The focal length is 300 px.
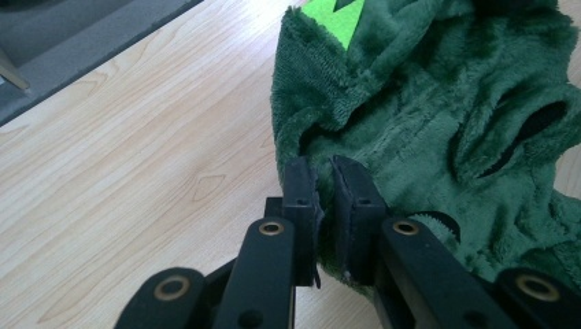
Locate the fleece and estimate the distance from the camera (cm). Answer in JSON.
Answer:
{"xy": [525, 135], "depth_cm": 13.9}

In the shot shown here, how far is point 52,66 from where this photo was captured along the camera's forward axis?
3.493 feet

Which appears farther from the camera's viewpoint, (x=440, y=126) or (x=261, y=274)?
(x=440, y=126)

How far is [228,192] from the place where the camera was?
23.2 centimetres

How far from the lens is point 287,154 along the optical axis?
3.90 inches

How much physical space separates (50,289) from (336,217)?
0.231m

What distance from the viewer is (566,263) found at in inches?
5.32

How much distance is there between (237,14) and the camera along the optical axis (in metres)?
0.318

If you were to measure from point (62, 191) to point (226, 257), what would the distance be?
0.151 meters

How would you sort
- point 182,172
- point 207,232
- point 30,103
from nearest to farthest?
point 207,232, point 182,172, point 30,103

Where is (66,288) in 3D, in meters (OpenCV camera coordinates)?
(-0.158, 0.087, 0.208)

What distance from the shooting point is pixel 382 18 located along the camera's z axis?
0.419 ft

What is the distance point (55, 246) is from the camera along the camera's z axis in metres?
0.222

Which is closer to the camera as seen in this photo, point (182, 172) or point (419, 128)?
point (419, 128)

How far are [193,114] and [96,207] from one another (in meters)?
0.108

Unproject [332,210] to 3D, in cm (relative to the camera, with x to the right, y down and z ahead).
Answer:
(1.3, 1.4, 9.3)

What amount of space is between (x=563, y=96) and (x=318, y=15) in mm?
115

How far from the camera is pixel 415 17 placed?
0.125 m
